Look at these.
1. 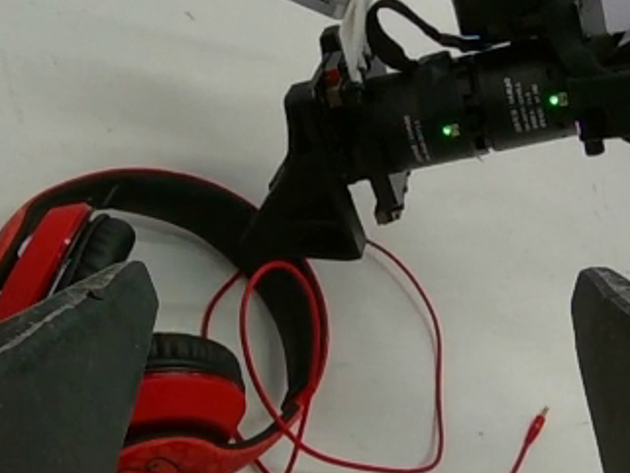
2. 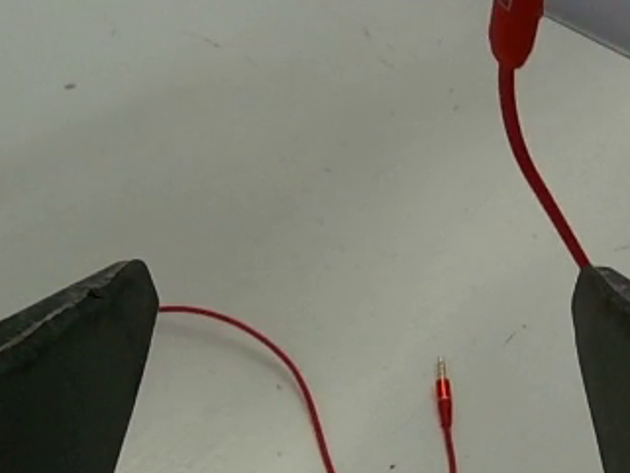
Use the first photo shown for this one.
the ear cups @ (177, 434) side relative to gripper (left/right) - left
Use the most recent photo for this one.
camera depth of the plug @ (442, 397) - 15 in
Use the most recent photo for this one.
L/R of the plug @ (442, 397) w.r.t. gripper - right
